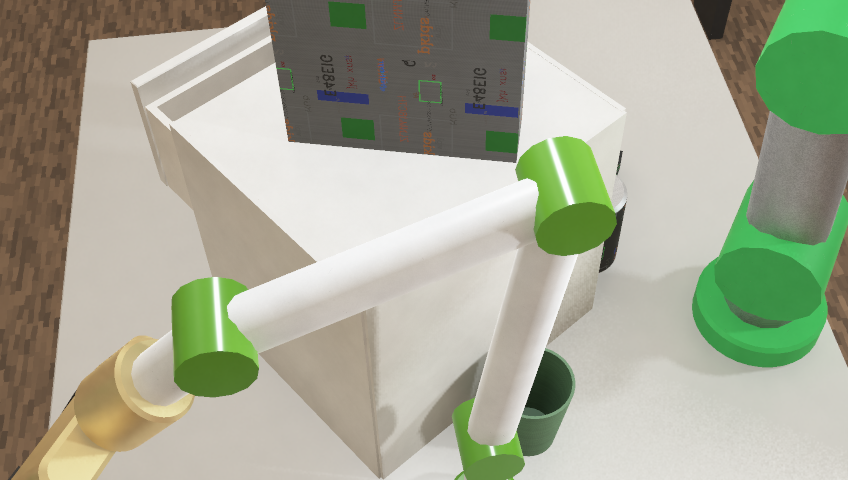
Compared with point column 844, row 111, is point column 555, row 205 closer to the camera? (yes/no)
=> Yes
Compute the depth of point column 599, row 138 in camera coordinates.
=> That's 0.979 meters.
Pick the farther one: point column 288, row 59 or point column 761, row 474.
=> Point column 761, row 474 is further away.
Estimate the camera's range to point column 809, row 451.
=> Close to 1.110 meters.
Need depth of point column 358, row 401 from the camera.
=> About 1.009 meters.
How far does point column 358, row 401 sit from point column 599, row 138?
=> Close to 0.324 meters.
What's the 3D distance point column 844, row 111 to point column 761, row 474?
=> 0.395 meters
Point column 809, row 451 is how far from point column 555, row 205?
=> Around 0.576 meters.
